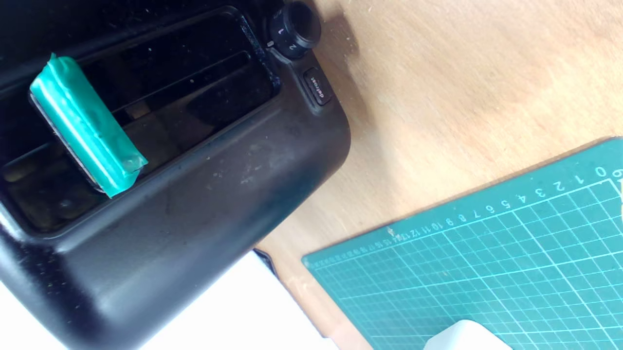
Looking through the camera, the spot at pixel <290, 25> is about 221 mm away.
